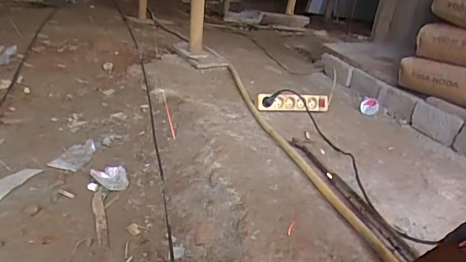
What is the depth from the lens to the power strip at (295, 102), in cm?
147.7
